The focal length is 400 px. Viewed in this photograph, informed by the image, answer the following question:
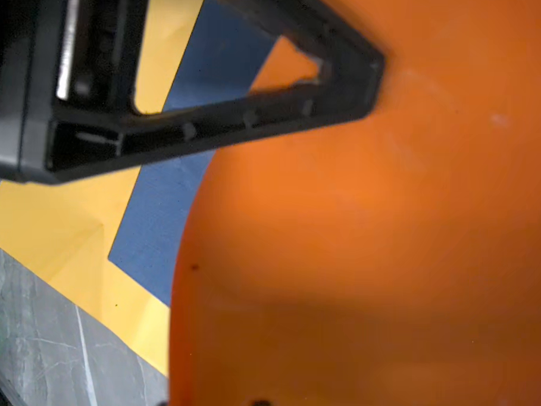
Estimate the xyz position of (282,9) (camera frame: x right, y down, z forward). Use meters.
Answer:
(0.002, -0.040, 0.089)

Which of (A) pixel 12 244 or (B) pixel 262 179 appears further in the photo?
(A) pixel 12 244

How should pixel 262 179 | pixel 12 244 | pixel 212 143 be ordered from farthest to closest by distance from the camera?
pixel 12 244 → pixel 262 179 → pixel 212 143

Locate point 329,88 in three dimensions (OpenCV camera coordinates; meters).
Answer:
(0.013, -0.026, 0.098)

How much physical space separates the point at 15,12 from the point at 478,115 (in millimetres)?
117

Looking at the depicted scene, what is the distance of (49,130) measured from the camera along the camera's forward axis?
0.230 feet

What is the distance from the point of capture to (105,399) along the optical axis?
271 mm

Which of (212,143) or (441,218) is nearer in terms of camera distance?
(212,143)

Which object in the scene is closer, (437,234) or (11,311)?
(437,234)

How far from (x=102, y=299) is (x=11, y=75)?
0.803 ft

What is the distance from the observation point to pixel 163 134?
8.7 cm

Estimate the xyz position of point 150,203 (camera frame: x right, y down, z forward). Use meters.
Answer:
(-0.056, 0.000, 0.180)

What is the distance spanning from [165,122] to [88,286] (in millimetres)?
249

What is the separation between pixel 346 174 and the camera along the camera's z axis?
0.12m

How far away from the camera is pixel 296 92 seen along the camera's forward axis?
9.8cm

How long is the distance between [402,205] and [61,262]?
0.28m

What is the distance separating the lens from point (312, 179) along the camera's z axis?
0.384ft

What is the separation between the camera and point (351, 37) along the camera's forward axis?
3.80 inches

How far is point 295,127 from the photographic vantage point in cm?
9.7

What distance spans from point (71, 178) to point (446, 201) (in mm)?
103

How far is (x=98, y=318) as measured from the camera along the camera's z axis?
28.1 centimetres

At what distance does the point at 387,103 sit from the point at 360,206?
0.03 metres

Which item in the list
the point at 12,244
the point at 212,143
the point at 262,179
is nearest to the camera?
the point at 212,143
